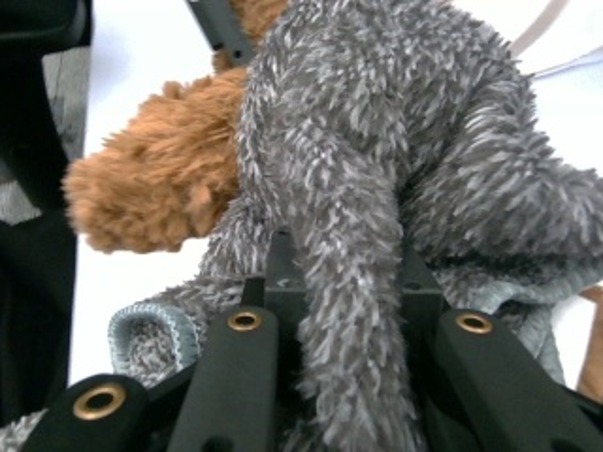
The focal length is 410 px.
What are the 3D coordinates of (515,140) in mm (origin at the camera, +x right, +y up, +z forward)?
(48, 19, 92)

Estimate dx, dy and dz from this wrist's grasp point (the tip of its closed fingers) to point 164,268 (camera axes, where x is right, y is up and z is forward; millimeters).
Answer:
(-86, -18, 122)

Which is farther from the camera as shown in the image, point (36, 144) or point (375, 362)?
point (36, 144)

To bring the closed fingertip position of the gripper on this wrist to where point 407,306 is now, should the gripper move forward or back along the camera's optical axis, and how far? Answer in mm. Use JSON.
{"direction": "back", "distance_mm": 34}

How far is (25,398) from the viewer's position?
0.26 m

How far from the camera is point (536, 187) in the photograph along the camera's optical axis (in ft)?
0.29

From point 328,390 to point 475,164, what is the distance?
5.8 centimetres

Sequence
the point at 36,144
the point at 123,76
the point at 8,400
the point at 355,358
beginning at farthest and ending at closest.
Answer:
the point at 36,144 → the point at 123,76 → the point at 8,400 → the point at 355,358

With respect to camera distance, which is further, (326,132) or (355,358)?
(326,132)

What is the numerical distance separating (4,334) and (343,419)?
0.956ft

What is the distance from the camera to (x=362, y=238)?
0.253 ft

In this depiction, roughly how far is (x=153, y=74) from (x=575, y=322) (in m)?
0.33

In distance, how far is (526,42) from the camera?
244mm

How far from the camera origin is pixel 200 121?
0.18 metres

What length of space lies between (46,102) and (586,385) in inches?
19.75

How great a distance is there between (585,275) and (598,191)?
0.83 inches

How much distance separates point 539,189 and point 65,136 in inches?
57.13

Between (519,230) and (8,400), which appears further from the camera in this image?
(8,400)

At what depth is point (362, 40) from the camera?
0.312 ft

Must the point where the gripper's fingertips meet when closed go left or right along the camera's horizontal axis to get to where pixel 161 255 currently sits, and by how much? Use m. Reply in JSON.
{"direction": "left", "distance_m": 0.089}

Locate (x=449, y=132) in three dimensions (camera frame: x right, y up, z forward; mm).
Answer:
(34, 22, 96)

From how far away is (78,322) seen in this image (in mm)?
221

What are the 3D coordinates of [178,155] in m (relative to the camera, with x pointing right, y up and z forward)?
(-0.055, 0.031, 0.180)

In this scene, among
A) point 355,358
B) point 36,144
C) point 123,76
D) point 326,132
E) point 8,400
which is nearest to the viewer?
point 355,358

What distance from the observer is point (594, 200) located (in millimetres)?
90

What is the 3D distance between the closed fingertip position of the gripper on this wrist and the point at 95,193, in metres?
0.11

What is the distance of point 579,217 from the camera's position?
8.9cm
